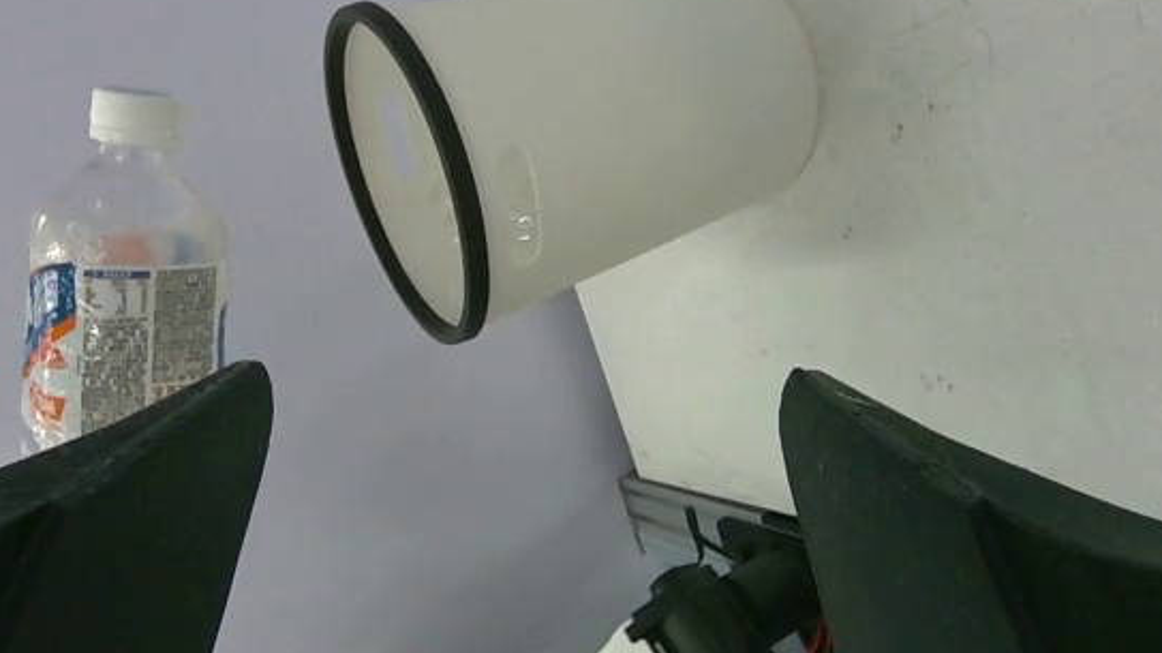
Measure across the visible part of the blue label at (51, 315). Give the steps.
True span ≈ 3.2 cm
Edges: (49, 353), (54, 265)
Span in the image = √((54 − 49)² + (353 − 265)²) = 88 px
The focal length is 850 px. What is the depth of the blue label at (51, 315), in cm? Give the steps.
Distance = focal length × true span ÷ span in the image = 850 × 3.2 ÷ 88 = 30.9 cm
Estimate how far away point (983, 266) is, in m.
0.442
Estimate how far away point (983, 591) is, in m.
0.080
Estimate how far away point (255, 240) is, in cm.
81.3
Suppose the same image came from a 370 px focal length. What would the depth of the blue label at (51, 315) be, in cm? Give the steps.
Distance = focal length × true span ÷ span in the image = 370 × 3.2 ÷ 88 = 13.5 cm
